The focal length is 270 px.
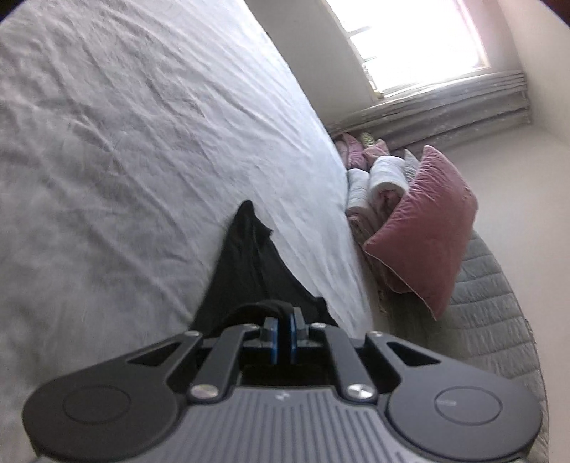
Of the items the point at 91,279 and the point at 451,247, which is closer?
the point at 91,279

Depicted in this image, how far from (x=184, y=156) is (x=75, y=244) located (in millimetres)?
160

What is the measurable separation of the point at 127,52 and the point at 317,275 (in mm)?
479

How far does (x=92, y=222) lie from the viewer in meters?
0.147

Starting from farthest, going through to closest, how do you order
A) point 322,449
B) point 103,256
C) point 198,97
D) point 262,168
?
point 262,168 > point 198,97 > point 103,256 > point 322,449

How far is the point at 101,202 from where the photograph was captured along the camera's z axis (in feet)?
0.517

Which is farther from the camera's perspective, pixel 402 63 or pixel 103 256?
pixel 402 63

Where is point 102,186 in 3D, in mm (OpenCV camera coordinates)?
(-133, -48, 161)

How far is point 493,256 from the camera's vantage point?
110.9 cm

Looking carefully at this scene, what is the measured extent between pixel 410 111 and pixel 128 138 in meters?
2.364

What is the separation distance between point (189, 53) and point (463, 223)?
1060 millimetres

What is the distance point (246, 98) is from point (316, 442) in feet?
1.824

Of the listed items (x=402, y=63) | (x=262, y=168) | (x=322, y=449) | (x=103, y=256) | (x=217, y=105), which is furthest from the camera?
(x=402, y=63)

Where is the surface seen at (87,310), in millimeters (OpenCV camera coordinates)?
(-119, 37, 127)

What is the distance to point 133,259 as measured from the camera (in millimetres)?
172

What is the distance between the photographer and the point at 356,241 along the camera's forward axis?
101.1 centimetres

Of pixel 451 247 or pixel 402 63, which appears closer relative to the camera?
pixel 451 247

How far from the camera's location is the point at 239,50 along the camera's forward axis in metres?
0.544

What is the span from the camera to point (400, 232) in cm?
85.0

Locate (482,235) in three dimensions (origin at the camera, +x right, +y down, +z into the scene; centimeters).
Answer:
(121.6, -9.0, 128.5)

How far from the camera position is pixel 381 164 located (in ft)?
3.908

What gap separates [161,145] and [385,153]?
1.865 metres

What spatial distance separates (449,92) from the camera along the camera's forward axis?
1.686 meters
